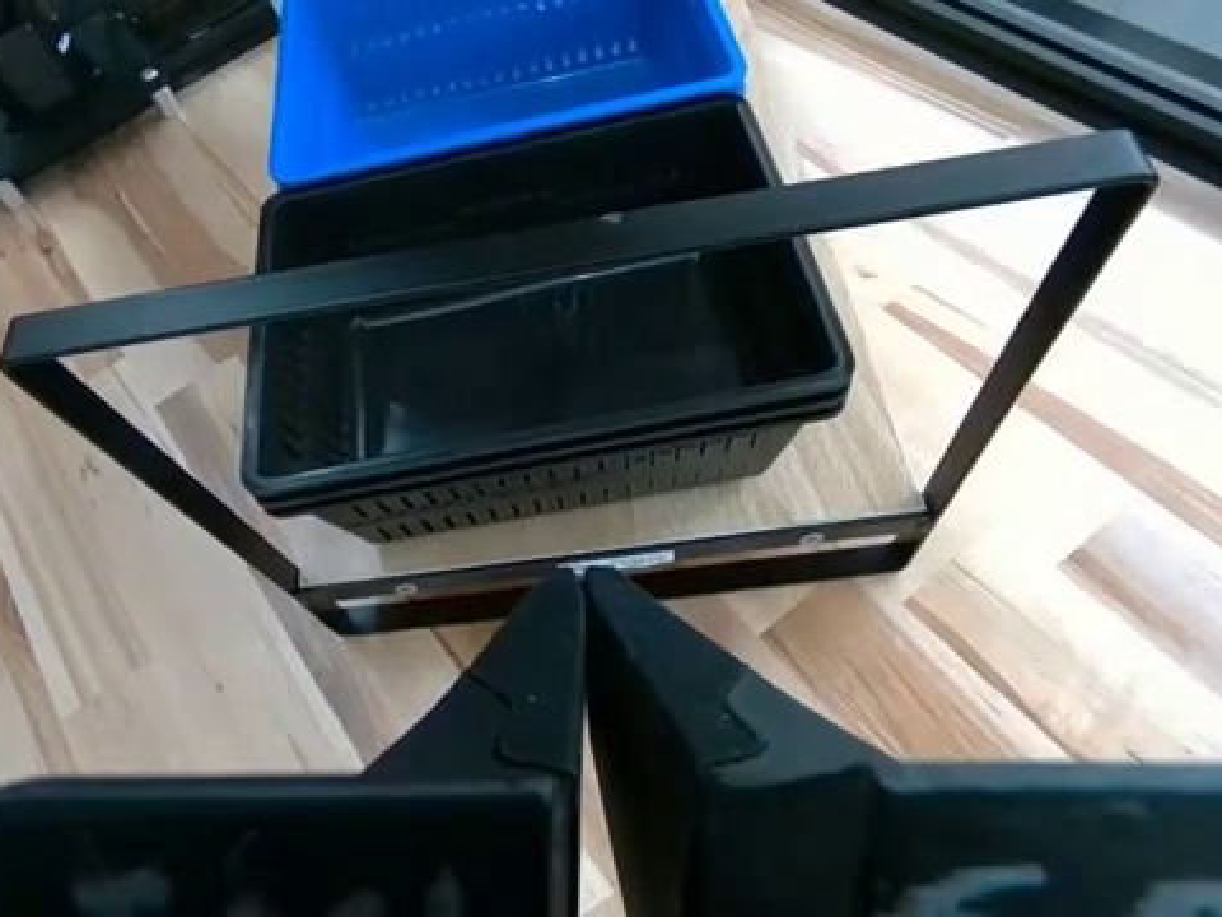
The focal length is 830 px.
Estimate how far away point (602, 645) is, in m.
0.085
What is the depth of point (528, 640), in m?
0.081
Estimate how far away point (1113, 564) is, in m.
0.272
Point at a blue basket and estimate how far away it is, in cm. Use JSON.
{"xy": [416, 77], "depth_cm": 35.3}
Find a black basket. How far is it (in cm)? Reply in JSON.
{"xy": [574, 393], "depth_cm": 27.8}
